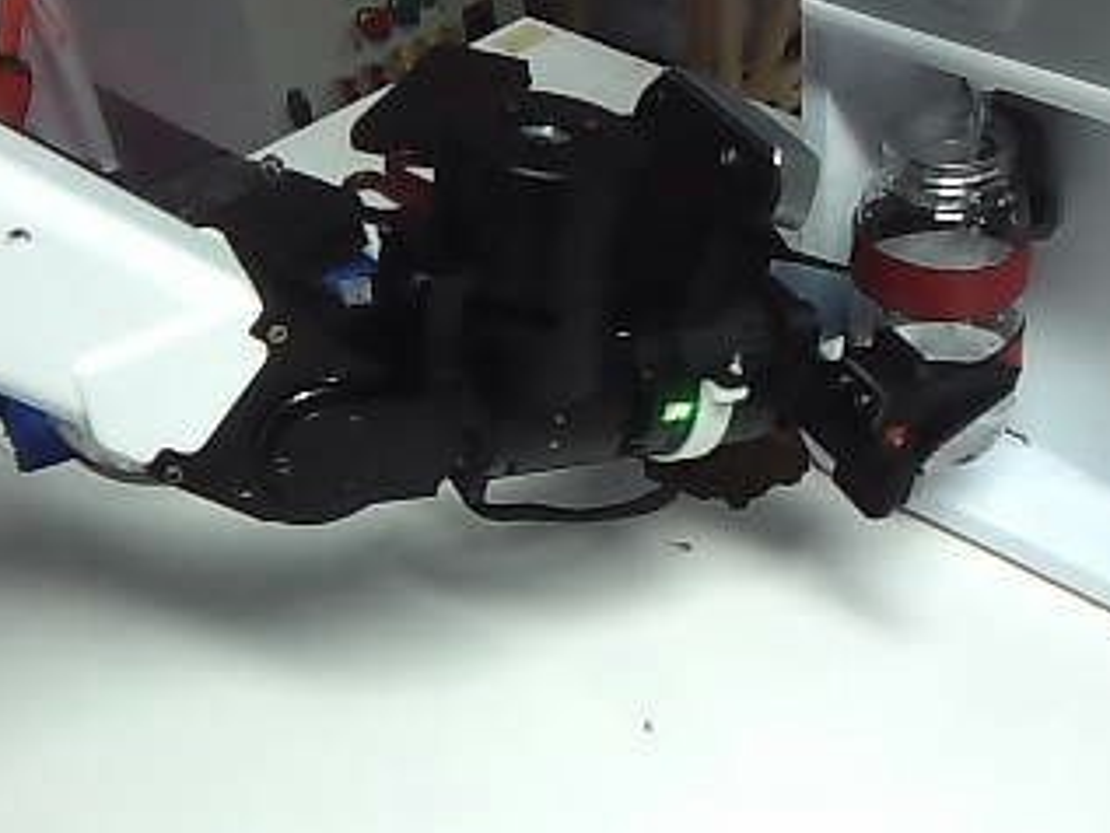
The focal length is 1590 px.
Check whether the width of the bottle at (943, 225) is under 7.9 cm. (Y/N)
Y

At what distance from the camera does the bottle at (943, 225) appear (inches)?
roughly 22 in

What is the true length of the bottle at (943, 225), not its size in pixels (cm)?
roughly 9 cm

